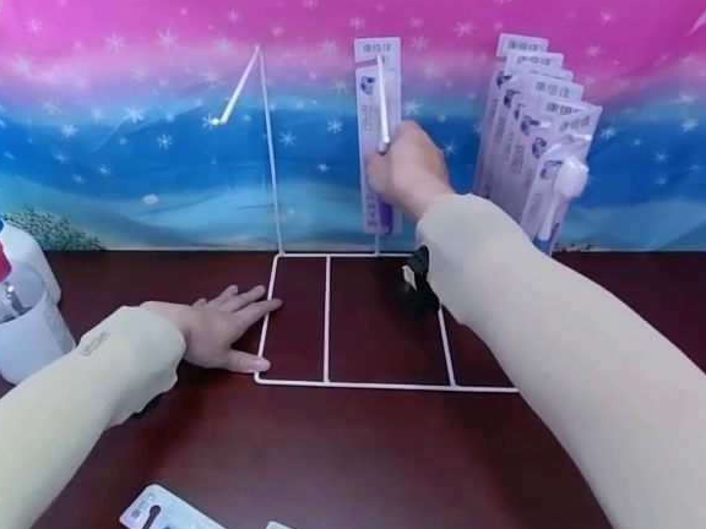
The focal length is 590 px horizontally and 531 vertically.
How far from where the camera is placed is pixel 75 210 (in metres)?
0.648

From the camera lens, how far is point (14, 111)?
1.677 feet

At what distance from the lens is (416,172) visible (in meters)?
0.473

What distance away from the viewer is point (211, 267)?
34.17 inches

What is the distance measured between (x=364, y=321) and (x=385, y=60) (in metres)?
0.298

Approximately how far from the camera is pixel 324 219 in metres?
0.707

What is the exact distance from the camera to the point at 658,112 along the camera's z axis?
0.620 metres

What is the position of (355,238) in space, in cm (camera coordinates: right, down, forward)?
(0.1, -3.6, 73.0)

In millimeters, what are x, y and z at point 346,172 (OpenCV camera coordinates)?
(-8, -115, 661)

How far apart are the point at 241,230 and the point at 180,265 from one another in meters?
0.231

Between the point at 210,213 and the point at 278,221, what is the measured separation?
8.2cm

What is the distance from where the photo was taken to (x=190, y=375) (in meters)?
0.587

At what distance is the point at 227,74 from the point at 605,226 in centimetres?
46.4

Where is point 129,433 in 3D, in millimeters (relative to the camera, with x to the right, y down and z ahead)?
(-211, 178, 539)

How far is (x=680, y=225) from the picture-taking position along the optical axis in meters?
0.712

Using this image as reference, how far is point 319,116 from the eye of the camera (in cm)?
61.2
